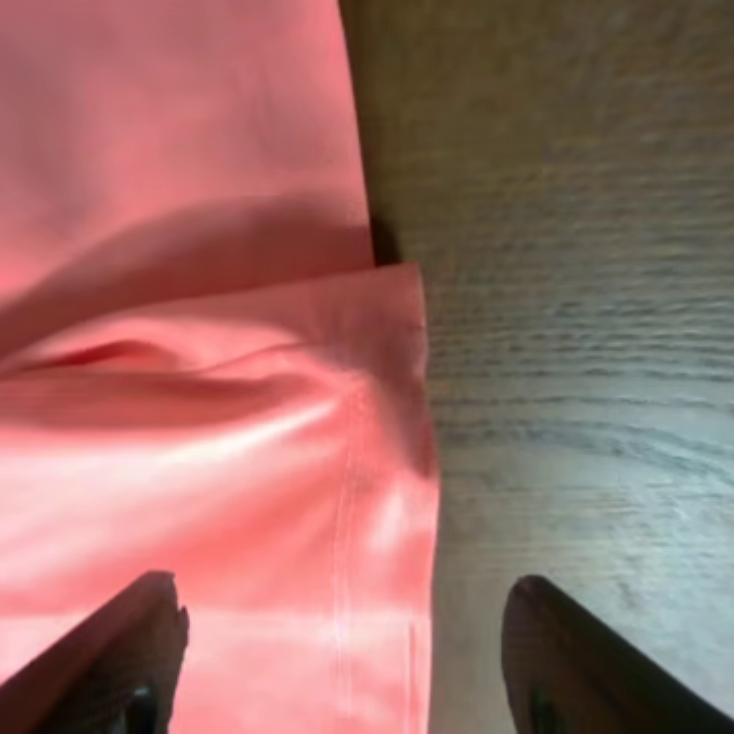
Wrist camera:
> how far is the hand from the pink cloth at <58, 335> at the finger tips
8.3 cm
